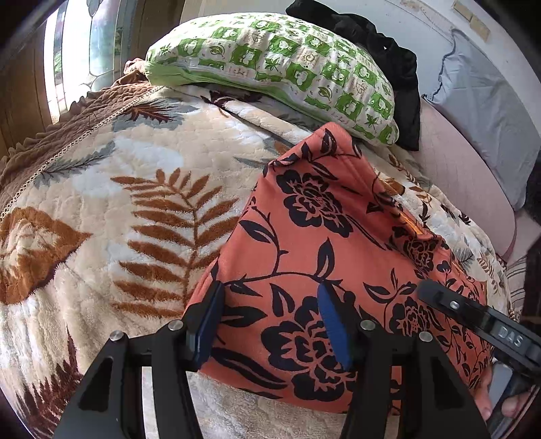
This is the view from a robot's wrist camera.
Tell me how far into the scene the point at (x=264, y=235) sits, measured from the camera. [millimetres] 146 mm from the camera.
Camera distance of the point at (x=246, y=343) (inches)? 4.0 in, roughly.
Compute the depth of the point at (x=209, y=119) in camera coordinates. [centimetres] Approximately 27.1 cm.
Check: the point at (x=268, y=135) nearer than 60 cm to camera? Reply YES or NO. YES
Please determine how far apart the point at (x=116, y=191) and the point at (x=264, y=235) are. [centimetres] Best guess: 15.4 cm.
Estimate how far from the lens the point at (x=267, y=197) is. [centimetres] 16.5 cm, roughly.
